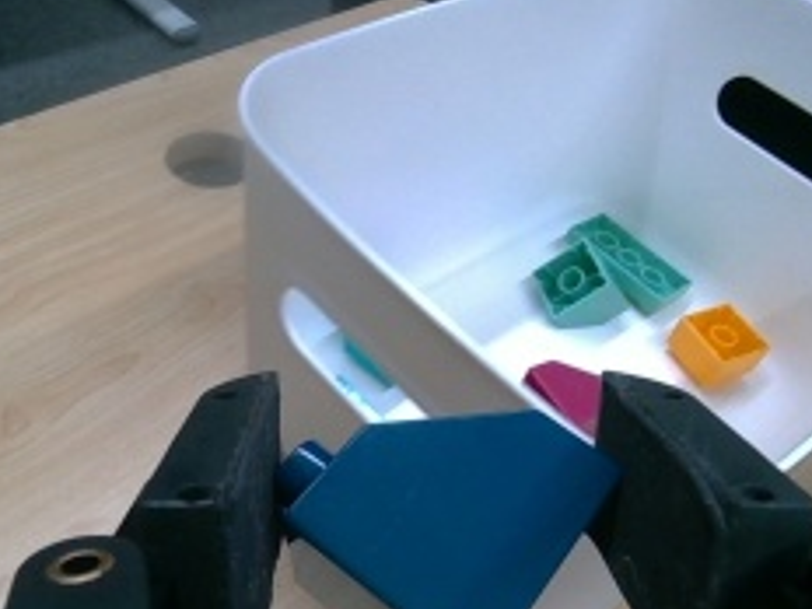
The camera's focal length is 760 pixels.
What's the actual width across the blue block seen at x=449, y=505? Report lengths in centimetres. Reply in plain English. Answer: A grasp on the blue block seen at x=449, y=505 requires a jaw opening of about 2.8 centimetres.
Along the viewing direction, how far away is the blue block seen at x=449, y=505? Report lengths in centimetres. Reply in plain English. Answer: Measured from the camera, the blue block seen at x=449, y=505 is 9.1 centimetres away.
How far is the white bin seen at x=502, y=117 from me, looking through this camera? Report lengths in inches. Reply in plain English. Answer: From where the picture was taken, the white bin seen at x=502, y=117 is about 13.0 inches away.
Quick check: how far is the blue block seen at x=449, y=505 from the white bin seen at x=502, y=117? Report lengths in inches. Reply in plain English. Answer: A straight line from the blue block seen at x=449, y=505 to the white bin seen at x=502, y=117 would be 11.0 inches long.
